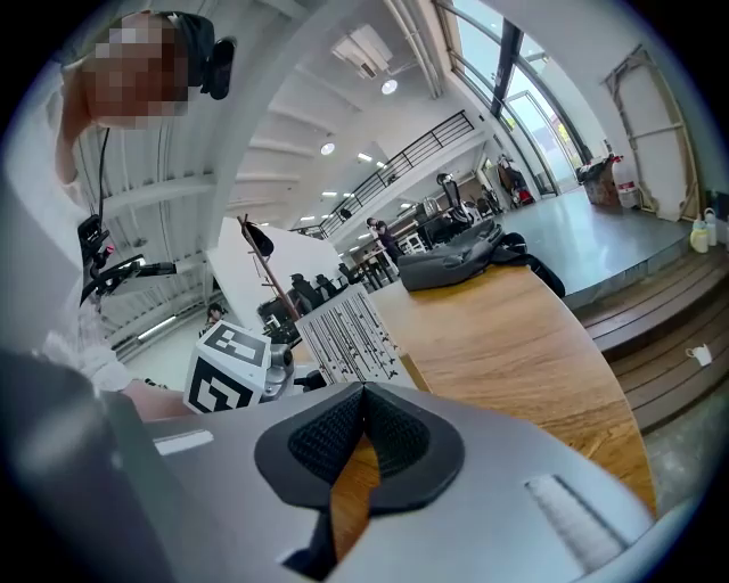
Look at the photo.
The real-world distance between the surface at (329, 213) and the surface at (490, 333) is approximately 691 cm.
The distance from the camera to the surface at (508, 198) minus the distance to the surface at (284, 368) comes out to 332 cm.
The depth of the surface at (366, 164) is 506 cm.
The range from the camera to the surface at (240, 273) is 275 cm.
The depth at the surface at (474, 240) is 58 cm.
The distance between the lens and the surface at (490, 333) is 22 cm.
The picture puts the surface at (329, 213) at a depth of 613 cm.
